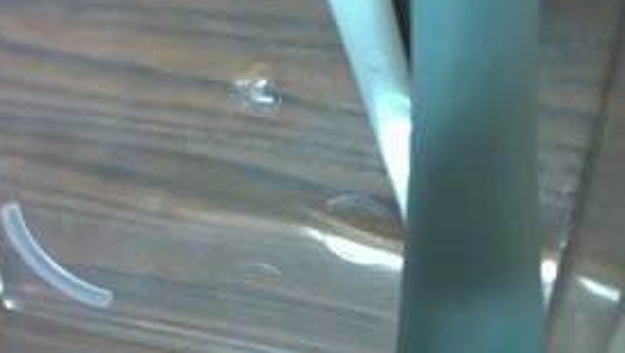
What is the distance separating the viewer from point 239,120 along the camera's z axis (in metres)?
0.189

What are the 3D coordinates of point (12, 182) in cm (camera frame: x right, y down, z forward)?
(-7.9, 0.1, 22.0)

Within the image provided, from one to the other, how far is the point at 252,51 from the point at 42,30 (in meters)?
0.053

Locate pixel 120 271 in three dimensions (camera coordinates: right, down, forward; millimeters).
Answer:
(-53, 27, 226)

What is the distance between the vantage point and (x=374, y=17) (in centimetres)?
16.0

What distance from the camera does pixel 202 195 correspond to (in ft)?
0.666

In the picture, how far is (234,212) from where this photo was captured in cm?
20.3

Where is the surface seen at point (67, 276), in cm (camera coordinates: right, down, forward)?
(-6.9, 2.9, 23.3)

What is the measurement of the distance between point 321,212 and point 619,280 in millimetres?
78

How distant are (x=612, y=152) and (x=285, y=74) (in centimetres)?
7.9

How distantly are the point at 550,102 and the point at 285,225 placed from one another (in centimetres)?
7.7

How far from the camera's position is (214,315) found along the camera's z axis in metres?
0.223

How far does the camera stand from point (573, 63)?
0.509 ft

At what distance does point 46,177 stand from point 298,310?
0.076 meters

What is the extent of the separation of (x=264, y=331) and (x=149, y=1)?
97 millimetres

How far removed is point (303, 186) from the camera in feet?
0.632

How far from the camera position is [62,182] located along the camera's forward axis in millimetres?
215

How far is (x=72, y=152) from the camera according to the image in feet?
0.686
